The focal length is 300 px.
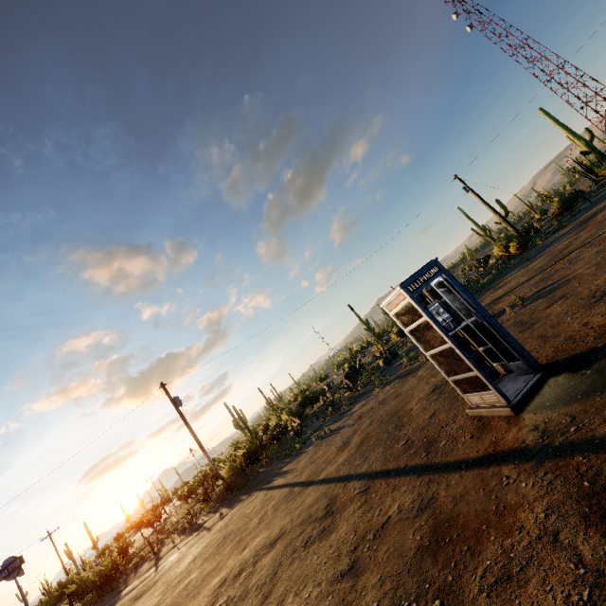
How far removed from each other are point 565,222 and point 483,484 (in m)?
26.5

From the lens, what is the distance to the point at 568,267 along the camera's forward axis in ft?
33.8

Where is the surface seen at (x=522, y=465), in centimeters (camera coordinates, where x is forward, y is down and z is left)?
(371, 199, -268)

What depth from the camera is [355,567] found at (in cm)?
425

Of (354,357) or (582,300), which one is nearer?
(582,300)

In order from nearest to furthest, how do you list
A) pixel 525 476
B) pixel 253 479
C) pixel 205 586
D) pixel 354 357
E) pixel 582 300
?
pixel 525 476
pixel 582 300
pixel 205 586
pixel 253 479
pixel 354 357

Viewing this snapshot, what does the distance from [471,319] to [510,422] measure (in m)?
1.80

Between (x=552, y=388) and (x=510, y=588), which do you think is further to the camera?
(x=552, y=388)

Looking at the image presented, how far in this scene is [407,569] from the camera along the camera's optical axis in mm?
3553

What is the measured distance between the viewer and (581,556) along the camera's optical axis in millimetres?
2389

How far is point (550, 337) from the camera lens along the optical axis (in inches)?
252

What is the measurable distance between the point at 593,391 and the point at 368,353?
150 feet

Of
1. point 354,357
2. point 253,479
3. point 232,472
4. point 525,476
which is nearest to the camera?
point 525,476

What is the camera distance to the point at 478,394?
5.34 m

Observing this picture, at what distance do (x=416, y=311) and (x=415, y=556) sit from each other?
11.4 feet

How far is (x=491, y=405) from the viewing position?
522 centimetres

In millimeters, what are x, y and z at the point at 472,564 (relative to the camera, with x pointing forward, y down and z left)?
(3031, 2619, -1691)

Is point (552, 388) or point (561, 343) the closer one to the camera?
point (552, 388)

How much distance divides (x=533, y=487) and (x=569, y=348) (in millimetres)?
3268

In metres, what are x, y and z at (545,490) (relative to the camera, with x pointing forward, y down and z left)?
(3.15, 1.95, -2.53)

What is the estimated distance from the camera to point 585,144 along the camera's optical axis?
28.0 meters

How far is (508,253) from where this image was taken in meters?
26.8

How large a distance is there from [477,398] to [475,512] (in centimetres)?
229
